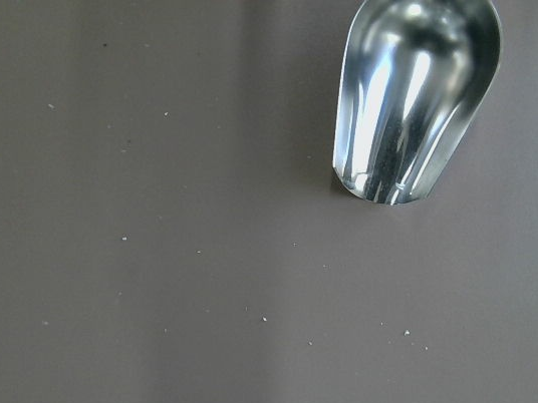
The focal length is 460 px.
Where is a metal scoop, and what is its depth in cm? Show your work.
Position in the image: (419, 95)
Endpoints: (338, 90), (478, 107)
Size in the image = √((478 − 338)² + (107 − 90)²) = 141 px
Real size ≈ 9.1 cm
Distance from the camera = focal length × real size ÷ size in the image = 460 × 9.1 ÷ 141 = 29.7 cm
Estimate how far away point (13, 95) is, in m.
0.341
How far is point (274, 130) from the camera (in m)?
0.336
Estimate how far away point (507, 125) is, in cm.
33.0
